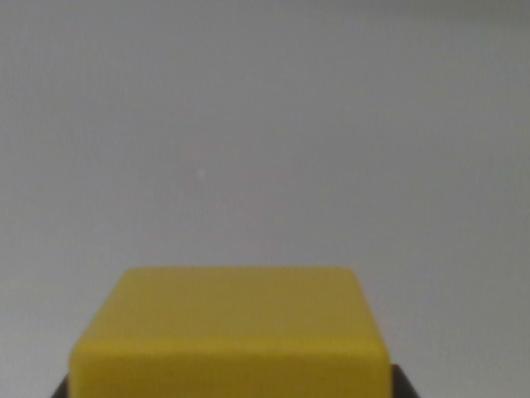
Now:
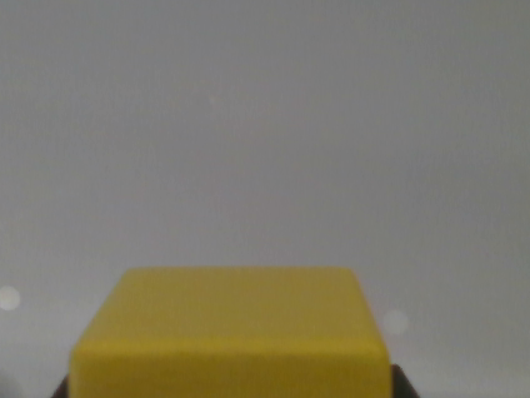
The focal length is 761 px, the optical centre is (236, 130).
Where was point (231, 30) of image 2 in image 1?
[224, 84]
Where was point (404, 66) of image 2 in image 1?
[445, 134]
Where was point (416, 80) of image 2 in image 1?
[461, 152]
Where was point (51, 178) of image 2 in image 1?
out of view
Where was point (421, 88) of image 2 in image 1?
[468, 162]
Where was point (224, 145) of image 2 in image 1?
[213, 229]
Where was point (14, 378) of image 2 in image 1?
out of view
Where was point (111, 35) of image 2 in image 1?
[73, 88]
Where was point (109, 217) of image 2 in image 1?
[67, 316]
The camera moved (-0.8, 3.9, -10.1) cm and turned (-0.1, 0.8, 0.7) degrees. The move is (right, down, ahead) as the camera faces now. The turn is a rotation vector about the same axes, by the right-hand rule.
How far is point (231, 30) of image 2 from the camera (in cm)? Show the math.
In image 1: (224, 84)
Lens distortion: small
Corrected for the turn = (224, 84) rotated by (0.1, -0.8, -0.7) degrees = (213, 83)
Shift in y = 83 - 30 = 53 px
Pixels from centre = 83 - 130 = -47 px
Depth = (focal length × move down - pixels from centre × move ahead) / shift = (761 × 3.9 - (-47) × (-10.1)) / 53 = (2967.9 - 474.7) / 53 = 2493.2 / 53 = 47.0 cm
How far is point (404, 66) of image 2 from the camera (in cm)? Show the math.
In image 1: (445, 134)
Lens distortion: small
Corrected for the turn = (445, 134) rotated by (0.1, -0.8, -0.7) degrees = (434, 130)
Shift in y = 130 - 66 = 64 px
Pixels from centre = 130 - 130 = 0 px
Depth = (focal length × move down - pixels from centre × move ahead) / shift = (761 × 3.9 - 0 × (-10.1)) / 64 = (2967.9 - 0) / 64 = 2967.9 / 64 = 46.4 cm
